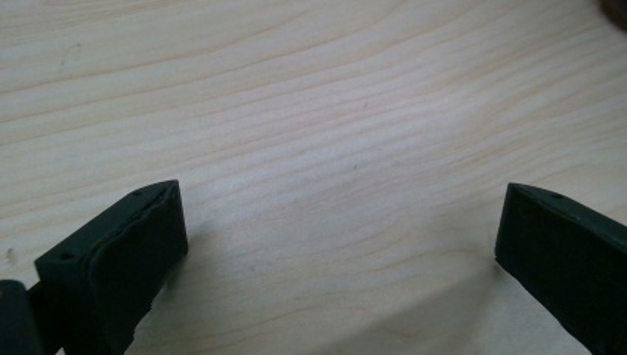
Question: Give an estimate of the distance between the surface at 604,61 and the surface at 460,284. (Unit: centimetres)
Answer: 12.6 centimetres.

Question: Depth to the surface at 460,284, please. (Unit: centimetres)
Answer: 9.4 centimetres.

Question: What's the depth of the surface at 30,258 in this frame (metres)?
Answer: 0.094 metres.

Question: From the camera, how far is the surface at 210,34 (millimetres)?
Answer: 139 millimetres.

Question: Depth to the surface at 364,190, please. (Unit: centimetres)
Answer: 10.8 centimetres.

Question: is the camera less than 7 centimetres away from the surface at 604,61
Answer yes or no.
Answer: No.

